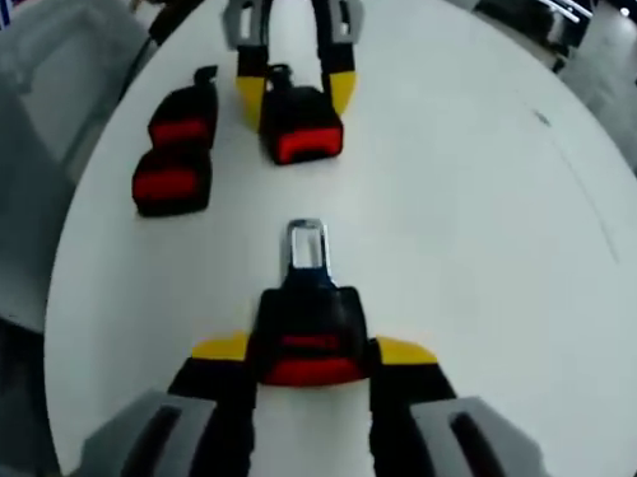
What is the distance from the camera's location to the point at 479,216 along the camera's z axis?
0.591 feet

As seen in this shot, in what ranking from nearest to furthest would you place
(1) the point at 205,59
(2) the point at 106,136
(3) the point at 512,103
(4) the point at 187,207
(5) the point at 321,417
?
(5) the point at 321,417 → (4) the point at 187,207 → (2) the point at 106,136 → (1) the point at 205,59 → (3) the point at 512,103

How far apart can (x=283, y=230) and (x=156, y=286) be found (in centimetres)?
8.4

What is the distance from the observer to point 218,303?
0.135m

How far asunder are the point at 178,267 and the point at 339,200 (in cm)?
10.9

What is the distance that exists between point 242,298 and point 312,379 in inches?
2.33

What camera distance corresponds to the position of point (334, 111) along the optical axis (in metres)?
0.171

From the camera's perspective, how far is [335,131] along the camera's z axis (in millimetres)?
167

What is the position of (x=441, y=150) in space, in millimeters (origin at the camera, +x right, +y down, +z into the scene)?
(109, -76, 211)

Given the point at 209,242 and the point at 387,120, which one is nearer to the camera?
the point at 209,242

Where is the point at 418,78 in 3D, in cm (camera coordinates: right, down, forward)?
(12.9, -19.9, 27.9)

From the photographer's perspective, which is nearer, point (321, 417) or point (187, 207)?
point (321, 417)

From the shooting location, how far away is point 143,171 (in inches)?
5.21

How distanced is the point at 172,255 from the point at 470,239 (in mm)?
197

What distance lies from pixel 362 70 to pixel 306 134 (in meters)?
0.179

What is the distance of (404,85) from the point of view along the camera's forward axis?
262 millimetres

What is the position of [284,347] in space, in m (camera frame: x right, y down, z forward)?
(-0.013, 0.046, 0.105)

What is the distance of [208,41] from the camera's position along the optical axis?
0.993 ft

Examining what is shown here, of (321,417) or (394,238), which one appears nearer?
(321,417)

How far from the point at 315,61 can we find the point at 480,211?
9.72 inches

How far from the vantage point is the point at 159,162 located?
0.448 ft

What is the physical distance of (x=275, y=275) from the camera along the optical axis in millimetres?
146

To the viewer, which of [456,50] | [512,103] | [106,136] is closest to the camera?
[106,136]
